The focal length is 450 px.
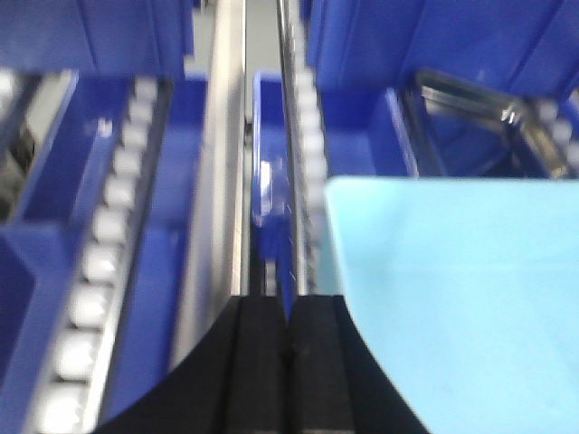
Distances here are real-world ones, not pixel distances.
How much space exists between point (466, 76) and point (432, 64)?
0.05 m

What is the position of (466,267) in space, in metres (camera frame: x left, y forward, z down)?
(-0.148, 0.354, 0.055)

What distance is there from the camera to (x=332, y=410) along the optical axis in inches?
2.93

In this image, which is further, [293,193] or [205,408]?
[293,193]

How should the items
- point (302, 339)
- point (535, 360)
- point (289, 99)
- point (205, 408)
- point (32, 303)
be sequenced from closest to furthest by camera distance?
point (205, 408), point (302, 339), point (535, 360), point (289, 99), point (32, 303)

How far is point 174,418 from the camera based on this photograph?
0.231 feet

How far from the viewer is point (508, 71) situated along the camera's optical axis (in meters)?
0.51

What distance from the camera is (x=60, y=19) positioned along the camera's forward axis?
438 mm

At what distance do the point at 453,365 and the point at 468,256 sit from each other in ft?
0.27

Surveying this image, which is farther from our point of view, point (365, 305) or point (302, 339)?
point (365, 305)

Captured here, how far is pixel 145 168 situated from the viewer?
1.374 feet

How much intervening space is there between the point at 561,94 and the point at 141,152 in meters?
0.49

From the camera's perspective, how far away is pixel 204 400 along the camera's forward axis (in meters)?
0.07

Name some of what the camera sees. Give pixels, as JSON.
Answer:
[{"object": "steel divider", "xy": [227, 181]}]

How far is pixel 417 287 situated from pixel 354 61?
25.2 cm

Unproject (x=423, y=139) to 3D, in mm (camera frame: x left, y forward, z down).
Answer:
(-149, 462, -60)

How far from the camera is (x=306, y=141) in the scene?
451 mm

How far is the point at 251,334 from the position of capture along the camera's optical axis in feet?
0.32
